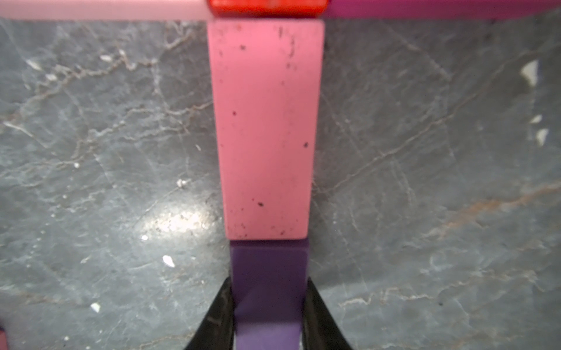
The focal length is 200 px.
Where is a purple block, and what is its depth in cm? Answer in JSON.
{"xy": [269, 264], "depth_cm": 7.1}
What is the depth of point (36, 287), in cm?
9.6
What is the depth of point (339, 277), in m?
0.10
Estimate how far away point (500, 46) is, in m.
0.06
